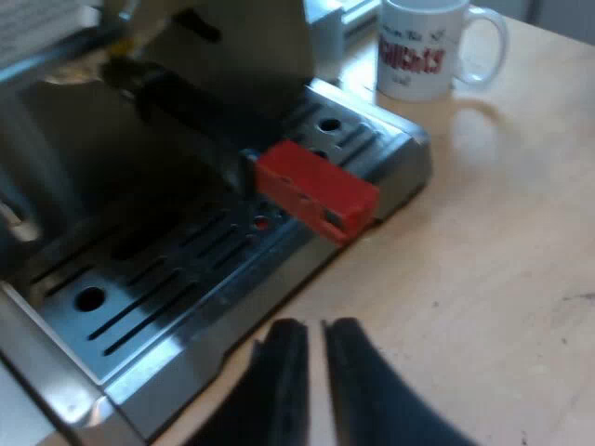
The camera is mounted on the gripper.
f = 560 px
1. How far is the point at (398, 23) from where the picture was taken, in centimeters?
It's roughly 52 cm from the lens.
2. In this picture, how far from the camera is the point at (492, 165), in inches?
The point at (492, 165) sits about 19 in away.
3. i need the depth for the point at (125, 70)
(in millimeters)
Somewhere near 252 mm.
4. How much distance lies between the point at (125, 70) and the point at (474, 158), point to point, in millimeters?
About 338 mm.
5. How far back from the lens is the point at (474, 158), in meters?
Estimated at 0.50 m.
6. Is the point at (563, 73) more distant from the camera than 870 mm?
no
